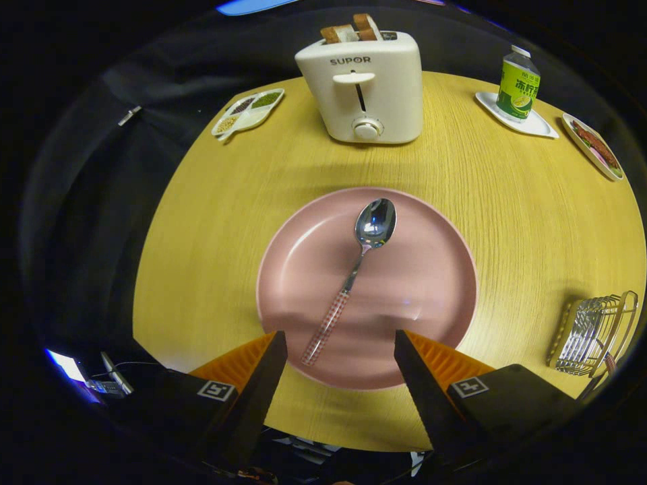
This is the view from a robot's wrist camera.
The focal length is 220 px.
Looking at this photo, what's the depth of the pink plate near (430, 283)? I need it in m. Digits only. 0.182
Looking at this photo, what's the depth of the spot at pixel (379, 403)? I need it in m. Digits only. 0.156
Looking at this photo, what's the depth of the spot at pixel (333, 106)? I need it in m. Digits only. 0.206
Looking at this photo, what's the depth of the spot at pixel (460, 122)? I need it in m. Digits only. 0.235
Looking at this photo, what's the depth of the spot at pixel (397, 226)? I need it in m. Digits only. 0.210
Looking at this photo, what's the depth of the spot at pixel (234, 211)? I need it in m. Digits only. 0.297
